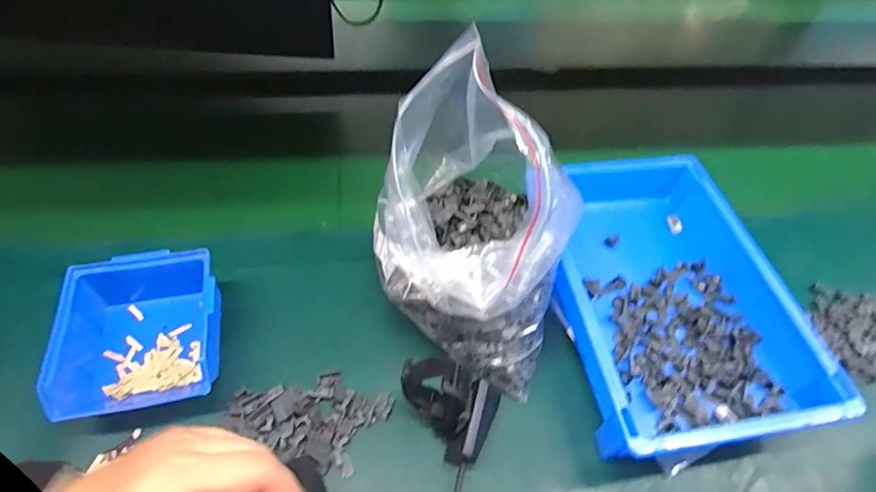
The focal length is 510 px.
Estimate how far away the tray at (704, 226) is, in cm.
51.7
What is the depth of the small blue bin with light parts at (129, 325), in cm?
45.6
